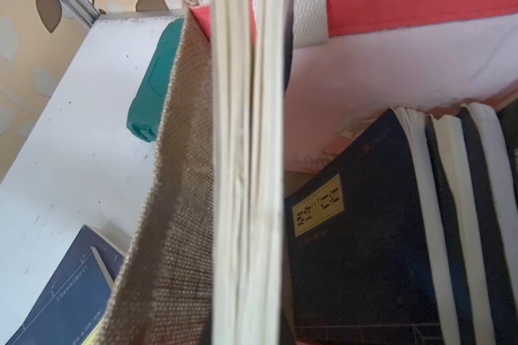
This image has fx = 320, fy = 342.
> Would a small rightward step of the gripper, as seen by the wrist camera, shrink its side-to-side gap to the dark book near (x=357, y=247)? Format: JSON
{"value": "yes"}
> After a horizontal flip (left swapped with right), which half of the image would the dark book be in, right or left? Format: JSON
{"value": "left"}
